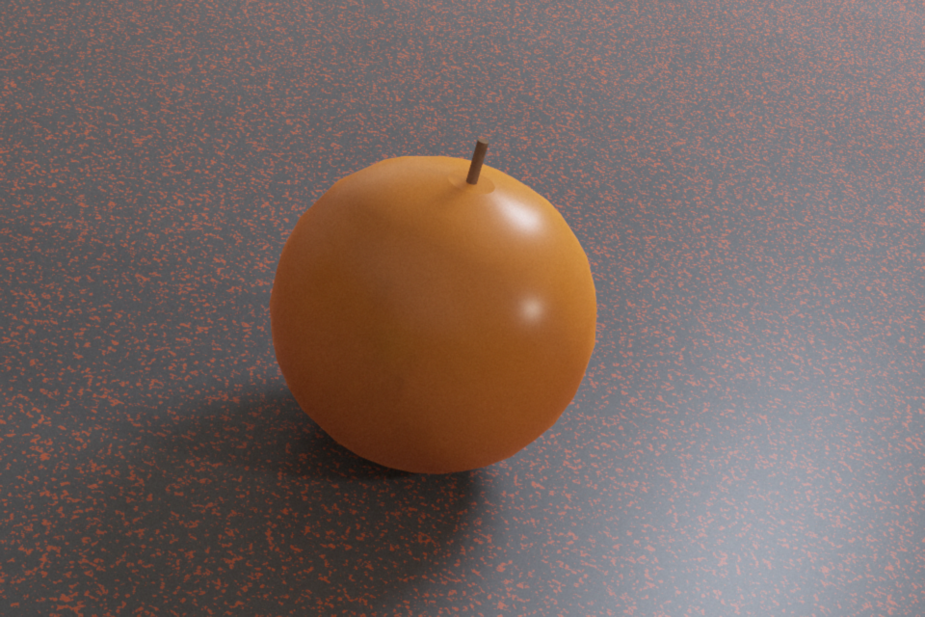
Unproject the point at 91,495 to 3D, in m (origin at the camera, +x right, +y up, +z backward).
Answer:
(-0.078, -0.039, -0.318)

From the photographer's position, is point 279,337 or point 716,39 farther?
point 716,39

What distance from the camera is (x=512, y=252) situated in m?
0.320

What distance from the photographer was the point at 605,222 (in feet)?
1.626

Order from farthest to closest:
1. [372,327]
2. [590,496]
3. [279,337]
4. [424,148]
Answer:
1. [424,148]
2. [590,496]
3. [279,337]
4. [372,327]

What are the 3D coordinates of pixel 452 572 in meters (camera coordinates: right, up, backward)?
(-0.002, -0.057, -0.327)

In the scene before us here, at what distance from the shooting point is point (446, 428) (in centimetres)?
32.0

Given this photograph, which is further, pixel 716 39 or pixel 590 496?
pixel 716 39

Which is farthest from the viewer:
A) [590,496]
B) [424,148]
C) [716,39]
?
[716,39]

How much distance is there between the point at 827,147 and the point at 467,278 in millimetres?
333

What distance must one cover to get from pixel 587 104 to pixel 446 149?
0.296ft

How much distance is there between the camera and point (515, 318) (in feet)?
1.037

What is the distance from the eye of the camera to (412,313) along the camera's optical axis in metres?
0.312

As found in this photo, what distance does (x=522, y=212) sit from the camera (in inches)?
12.96

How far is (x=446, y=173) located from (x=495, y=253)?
26 millimetres

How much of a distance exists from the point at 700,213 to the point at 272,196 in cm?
15.5

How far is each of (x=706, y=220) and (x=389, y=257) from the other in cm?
22.6

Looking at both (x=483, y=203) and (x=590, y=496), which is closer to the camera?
(x=483, y=203)

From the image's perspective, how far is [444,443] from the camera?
32.4 cm

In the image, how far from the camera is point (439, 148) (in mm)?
511

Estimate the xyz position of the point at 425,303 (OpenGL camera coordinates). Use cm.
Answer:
(-0.8, 0.1, -31.2)

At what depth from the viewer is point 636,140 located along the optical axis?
56.3 centimetres

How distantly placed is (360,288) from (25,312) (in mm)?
101
